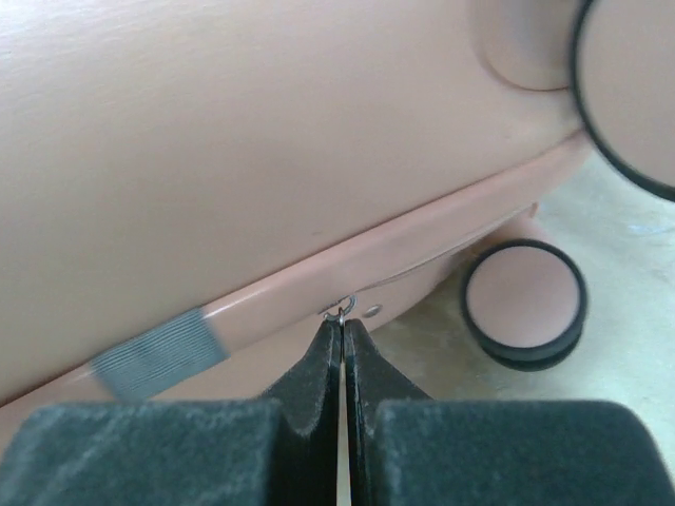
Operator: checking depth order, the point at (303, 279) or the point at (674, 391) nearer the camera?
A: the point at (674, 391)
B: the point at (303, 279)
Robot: B: the point at (303, 279)
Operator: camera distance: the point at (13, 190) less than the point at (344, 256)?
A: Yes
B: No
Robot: A: Yes
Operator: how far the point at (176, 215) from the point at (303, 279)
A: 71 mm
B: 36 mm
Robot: B: 36 mm
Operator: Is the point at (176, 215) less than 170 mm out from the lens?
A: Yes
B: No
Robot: A: Yes
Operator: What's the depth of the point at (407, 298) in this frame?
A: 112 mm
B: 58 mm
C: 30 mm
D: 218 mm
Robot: D: 218 mm
